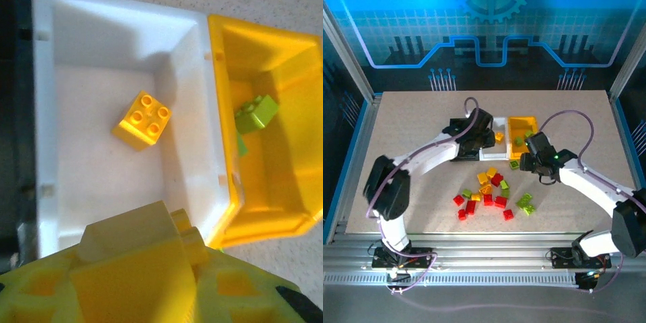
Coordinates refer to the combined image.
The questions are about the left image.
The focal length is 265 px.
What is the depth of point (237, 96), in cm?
28.7
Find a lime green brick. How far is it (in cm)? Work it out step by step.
Location: (256, 111)
Edge pixels: (249, 101), (263, 128)
Size in pixels = √((263 − 249)² + (128 − 101)²) = 30 px
Actual size ≈ 3.0 cm
Depth = focal length × actual size ÷ size in pixels = 265 × 3.0 ÷ 30 = 26.5 cm
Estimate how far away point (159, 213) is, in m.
0.083
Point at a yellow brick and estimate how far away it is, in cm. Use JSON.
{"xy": [141, 255], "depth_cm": 6.4}
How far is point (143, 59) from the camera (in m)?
0.233
